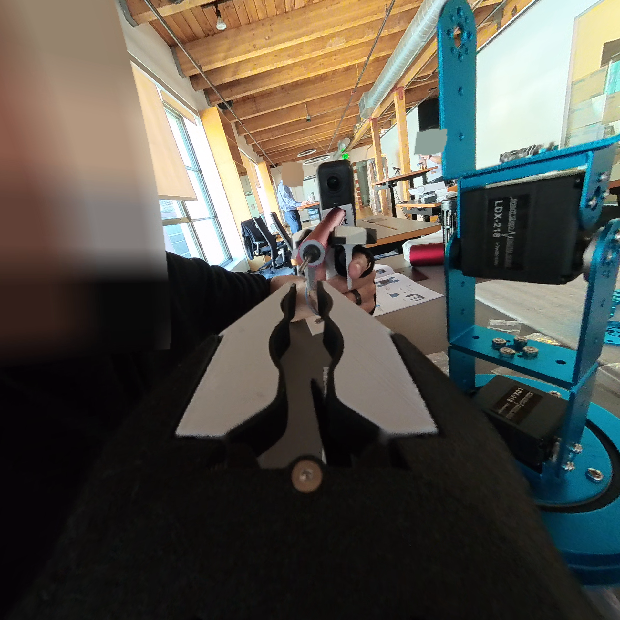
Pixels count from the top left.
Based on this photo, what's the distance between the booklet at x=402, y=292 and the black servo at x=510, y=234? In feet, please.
1.7 feet
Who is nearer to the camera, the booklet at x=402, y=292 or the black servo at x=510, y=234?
the black servo
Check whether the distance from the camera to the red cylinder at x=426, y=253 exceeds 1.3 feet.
yep
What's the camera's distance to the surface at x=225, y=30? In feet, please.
12.0 feet
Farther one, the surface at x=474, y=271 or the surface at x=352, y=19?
the surface at x=352, y=19
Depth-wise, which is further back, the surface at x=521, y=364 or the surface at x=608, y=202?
the surface at x=608, y=202
